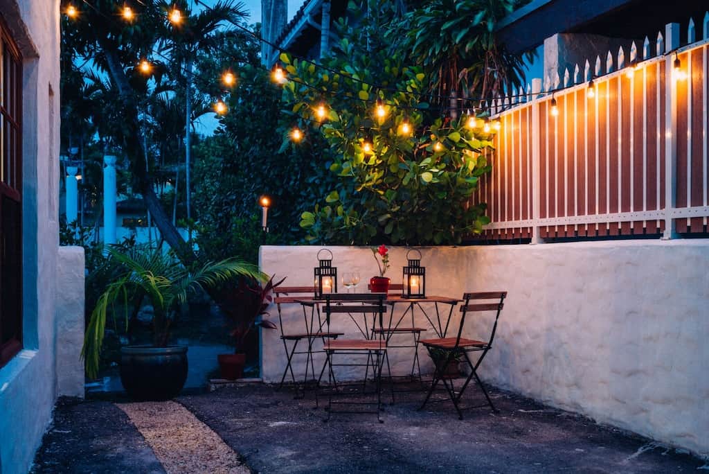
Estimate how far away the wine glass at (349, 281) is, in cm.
666.4
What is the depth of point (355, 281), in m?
6.668
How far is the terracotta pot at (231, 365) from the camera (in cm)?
737.1
